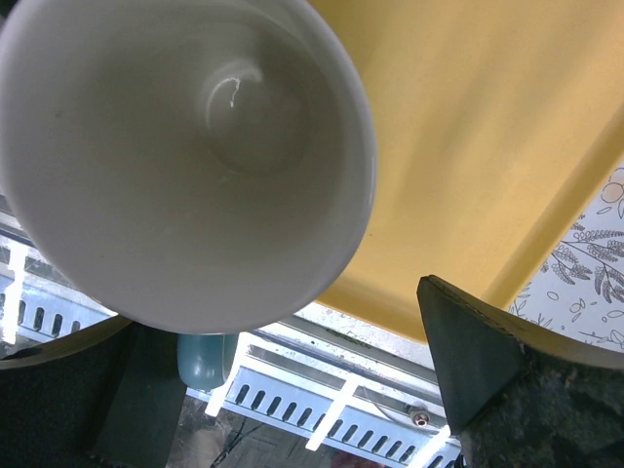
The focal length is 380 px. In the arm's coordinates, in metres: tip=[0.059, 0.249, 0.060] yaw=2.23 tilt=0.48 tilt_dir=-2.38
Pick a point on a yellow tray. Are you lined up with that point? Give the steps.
Yellow tray: pixel (468, 117)
Going straight down, the gripper lands at: (320, 235)
Gap right in the picture ≈ 0.067 m
Gap up in the picture ≈ 0.059 m
Picture right, in the arm's axes = (cos(yaw), sin(yaw)) = (cos(2.23), sin(2.23)) = (-0.612, 0.790)
Picture up, in the arm's axes = (-sin(yaw), cos(yaw)) = (-0.790, -0.612)
Move = gap right · picture right + gap up · picture up = 0.067 · (-0.612, 0.790) + 0.059 · (-0.790, -0.612) = (-0.088, 0.017) m
New position = tip + move = (0.059, 0.249) + (-0.088, 0.017) = (-0.029, 0.266) m
Length of the move = √((-0.088)² + 0.017²) = 0.090 m
Lined up (within 0.02 m)? 0.090 ≥ 0.02, so no
